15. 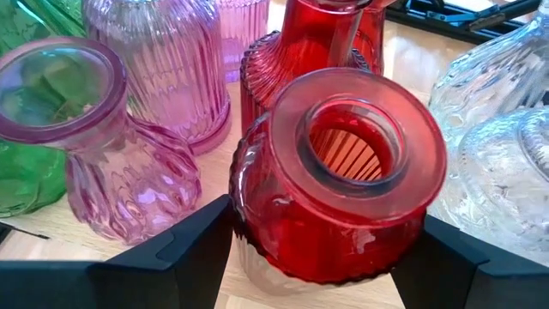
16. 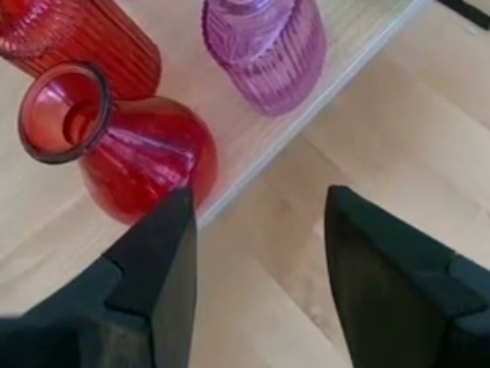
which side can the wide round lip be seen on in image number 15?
Left
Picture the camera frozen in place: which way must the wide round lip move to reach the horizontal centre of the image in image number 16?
Right
